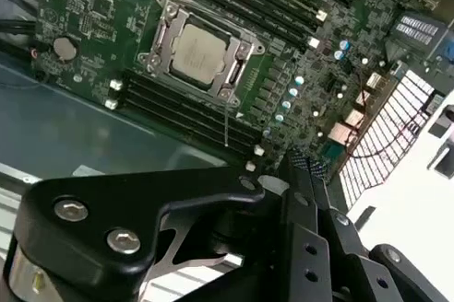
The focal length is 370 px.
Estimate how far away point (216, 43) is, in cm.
31.8
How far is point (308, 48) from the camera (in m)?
0.32
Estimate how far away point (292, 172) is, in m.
0.14
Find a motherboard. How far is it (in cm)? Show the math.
Position in the image: (246, 69)
Edges: (48, 77), (368, 77)
Span in the image = 368 - 48 = 320 px
Physical span ≈ 29.8 cm
Distance = focal length · physical span / span in the image = 370 · 29.8 / 320 = 34.5 cm
